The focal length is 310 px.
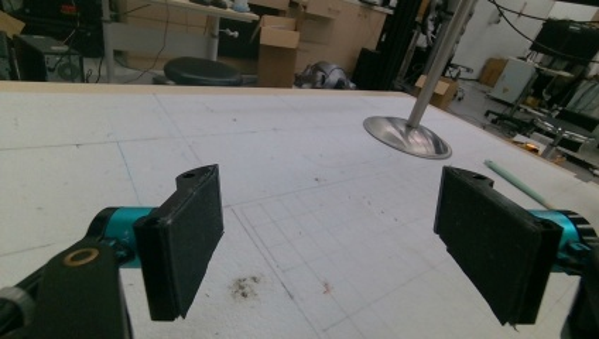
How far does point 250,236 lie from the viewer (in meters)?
0.234

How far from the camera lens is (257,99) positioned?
500mm

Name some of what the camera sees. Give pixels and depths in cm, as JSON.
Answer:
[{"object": "stand", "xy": [407, 133], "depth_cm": 49.6}]

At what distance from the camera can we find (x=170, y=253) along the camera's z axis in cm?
6.7

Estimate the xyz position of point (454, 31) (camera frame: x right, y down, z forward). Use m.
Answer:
(0.215, -0.191, 0.422)

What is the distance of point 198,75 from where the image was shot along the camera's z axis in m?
1.154

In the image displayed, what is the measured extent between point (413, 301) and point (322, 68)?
260.7 cm

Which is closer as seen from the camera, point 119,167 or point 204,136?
point 119,167

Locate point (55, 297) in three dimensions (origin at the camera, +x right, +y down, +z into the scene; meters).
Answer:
(-0.040, 0.021, 0.050)

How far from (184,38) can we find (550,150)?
2.618m

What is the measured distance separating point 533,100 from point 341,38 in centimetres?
224.4

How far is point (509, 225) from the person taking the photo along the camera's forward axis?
7.0 centimetres

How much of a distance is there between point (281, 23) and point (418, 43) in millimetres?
1890

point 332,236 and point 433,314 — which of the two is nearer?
point 433,314

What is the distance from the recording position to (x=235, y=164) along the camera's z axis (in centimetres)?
31.6

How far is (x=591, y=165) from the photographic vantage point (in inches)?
107.93

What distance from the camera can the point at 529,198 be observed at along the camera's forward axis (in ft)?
1.344

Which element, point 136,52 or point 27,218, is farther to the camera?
point 136,52
